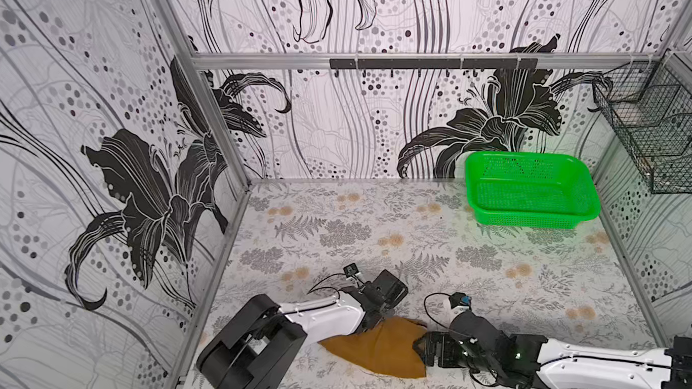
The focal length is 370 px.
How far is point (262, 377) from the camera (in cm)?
45.8
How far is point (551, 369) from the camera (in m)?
0.559
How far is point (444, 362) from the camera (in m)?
0.716
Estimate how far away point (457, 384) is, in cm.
82.9
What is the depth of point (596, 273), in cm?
101.2
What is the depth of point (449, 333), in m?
0.656
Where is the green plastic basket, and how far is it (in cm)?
(522, 189), 121.4 cm
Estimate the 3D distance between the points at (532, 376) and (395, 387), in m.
0.362
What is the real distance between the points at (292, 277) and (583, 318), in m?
0.770
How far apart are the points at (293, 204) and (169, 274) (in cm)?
40.1
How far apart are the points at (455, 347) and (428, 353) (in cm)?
5.4
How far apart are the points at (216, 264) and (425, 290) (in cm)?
62.2
